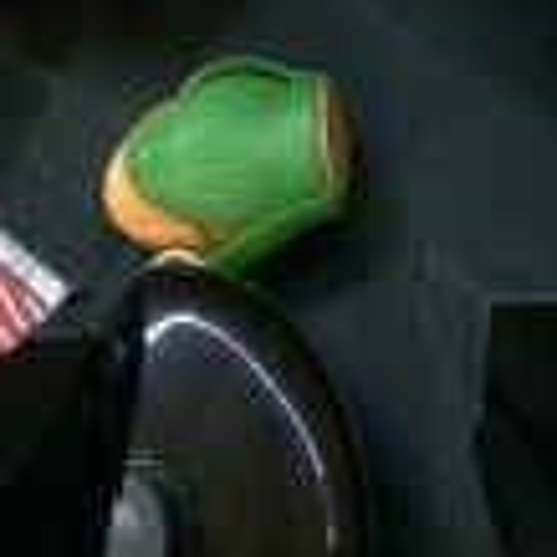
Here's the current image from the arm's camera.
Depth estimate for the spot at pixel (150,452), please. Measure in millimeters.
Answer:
220
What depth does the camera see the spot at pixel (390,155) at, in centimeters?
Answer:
26.2
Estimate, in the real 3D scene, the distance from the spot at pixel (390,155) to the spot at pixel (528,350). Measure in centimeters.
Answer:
15.9
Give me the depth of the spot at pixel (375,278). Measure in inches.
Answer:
10.1
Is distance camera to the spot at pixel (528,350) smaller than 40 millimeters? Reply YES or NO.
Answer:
NO
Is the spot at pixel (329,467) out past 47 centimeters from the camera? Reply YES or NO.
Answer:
NO
